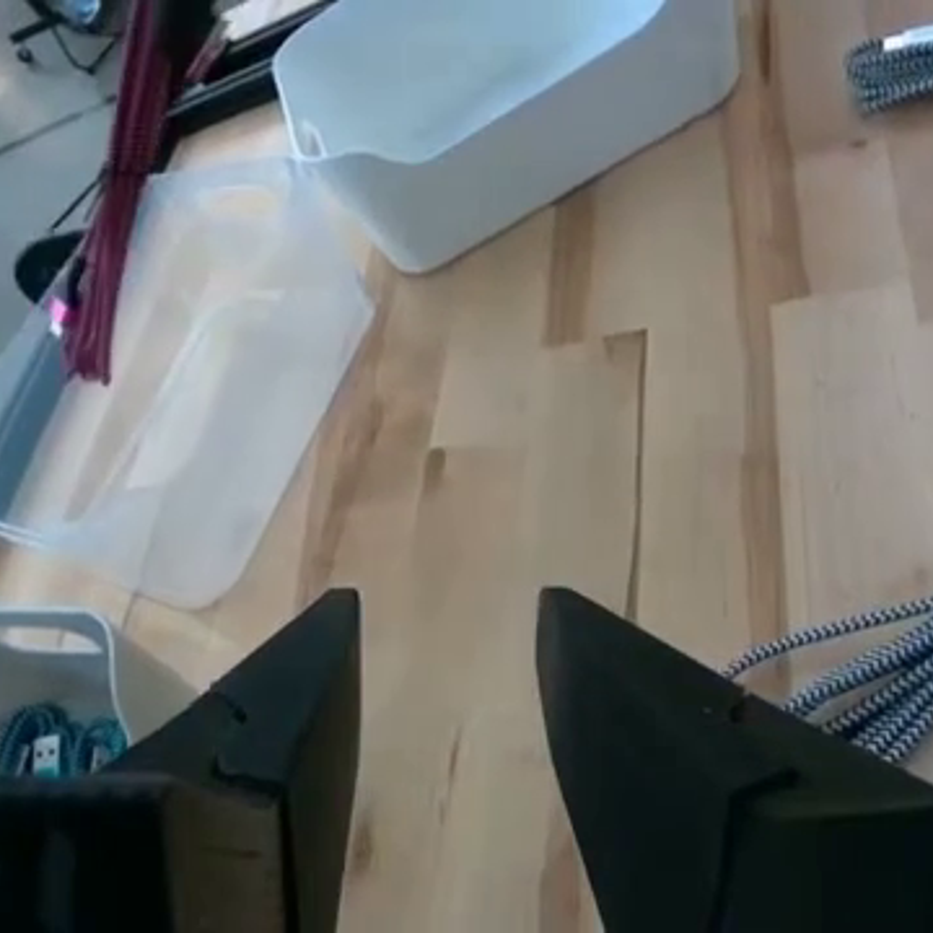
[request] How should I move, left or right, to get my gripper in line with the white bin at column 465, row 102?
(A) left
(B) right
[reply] B
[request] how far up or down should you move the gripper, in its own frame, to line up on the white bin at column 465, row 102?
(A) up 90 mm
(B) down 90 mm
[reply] A
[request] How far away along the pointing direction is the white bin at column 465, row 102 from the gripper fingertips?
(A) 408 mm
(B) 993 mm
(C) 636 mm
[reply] A
